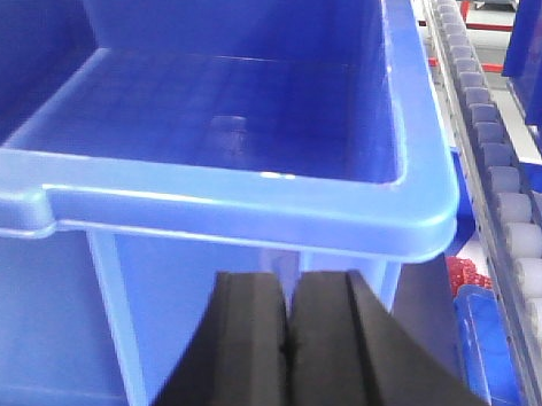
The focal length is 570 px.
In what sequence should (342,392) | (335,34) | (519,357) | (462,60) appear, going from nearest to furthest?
(342,392) → (519,357) → (335,34) → (462,60)

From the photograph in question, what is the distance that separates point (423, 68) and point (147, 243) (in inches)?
5.08

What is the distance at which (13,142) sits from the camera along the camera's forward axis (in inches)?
19.10

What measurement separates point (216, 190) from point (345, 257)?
0.043m

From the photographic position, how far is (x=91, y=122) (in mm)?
514

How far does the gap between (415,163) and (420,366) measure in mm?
102

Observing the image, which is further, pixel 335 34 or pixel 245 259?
pixel 335 34

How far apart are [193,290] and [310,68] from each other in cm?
44.2

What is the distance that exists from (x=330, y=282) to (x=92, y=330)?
0.144m

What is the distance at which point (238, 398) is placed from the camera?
0.250ft

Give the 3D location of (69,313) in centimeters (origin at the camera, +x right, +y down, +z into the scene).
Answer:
(-7.5, 4.1, 21.8)

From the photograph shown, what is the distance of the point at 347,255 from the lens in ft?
0.542

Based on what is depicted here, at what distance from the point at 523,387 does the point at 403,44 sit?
24.4cm

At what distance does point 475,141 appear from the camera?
0.525 meters

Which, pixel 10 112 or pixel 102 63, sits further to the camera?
pixel 102 63

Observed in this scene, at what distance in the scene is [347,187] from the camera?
0.544 ft

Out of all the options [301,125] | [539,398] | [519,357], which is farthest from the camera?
[301,125]

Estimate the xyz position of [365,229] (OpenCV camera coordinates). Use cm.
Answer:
(2.6, 0.7, 15.9)

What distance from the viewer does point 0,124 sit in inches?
19.77

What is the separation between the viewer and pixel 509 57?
572mm

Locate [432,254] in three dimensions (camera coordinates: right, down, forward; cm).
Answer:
(4.6, 1.4, 16.2)

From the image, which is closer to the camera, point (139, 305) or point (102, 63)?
point (139, 305)

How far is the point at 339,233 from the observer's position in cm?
16.1
